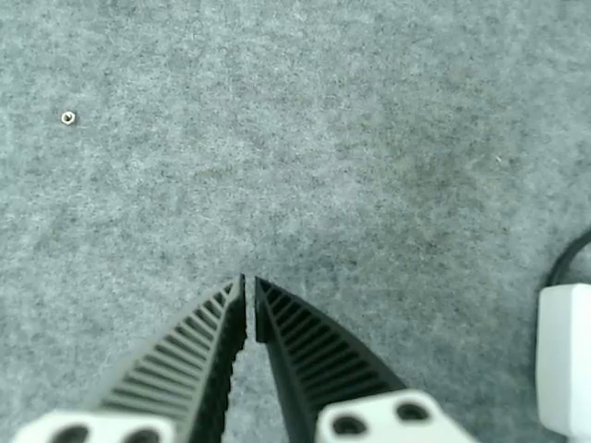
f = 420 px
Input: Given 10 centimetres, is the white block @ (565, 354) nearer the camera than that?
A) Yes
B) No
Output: B
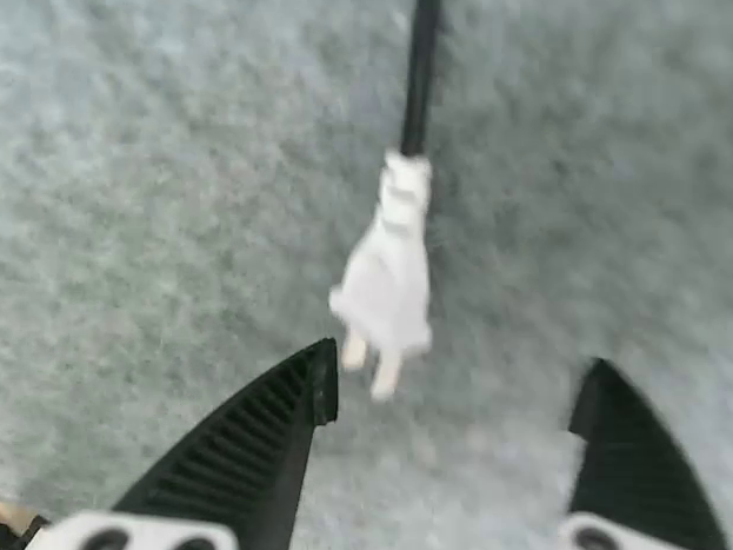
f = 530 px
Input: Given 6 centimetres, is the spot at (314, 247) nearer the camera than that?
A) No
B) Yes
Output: A
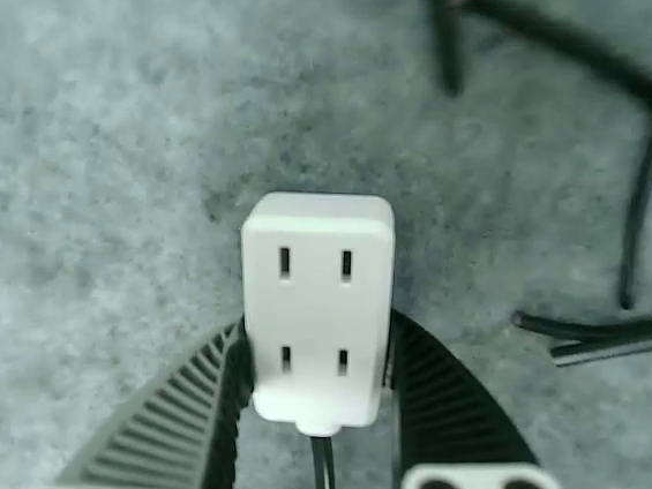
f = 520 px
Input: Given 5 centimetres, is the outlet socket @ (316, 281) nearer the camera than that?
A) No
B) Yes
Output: A
